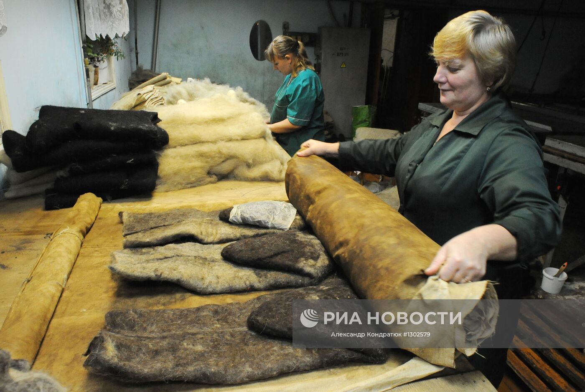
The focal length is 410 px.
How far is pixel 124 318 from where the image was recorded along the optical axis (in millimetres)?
1062

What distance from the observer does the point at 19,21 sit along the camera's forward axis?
205 centimetres

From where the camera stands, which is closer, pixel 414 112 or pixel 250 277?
pixel 250 277

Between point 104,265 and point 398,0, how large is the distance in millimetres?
5921

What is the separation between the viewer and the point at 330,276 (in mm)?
1292

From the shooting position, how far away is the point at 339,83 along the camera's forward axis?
6.43 m

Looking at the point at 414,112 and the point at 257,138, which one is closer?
the point at 257,138

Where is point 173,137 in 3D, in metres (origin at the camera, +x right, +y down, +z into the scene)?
(-0.67, -0.33, 2.34)

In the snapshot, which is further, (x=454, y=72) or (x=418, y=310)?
(x=454, y=72)

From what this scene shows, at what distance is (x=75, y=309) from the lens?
1.18 meters

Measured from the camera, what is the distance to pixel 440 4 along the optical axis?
626 cm

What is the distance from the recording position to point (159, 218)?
1.67 meters

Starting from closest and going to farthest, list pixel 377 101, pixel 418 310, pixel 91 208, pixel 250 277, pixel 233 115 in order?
1. pixel 418 310
2. pixel 250 277
3. pixel 91 208
4. pixel 233 115
5. pixel 377 101

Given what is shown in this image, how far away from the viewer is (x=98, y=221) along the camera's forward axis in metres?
1.83

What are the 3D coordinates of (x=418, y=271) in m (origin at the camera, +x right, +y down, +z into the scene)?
(0.29, 0.18, 0.96)

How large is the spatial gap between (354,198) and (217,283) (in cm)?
52

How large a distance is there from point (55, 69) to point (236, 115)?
3.68 ft

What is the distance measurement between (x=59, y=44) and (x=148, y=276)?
2.09 metres

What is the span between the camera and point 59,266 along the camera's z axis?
133 centimetres

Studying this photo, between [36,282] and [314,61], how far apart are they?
584 cm

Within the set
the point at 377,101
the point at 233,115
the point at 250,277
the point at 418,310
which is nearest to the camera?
the point at 418,310

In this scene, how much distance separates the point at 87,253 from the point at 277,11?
5320mm

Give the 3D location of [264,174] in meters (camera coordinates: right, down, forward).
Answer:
(-0.17, -0.13, 2.57)
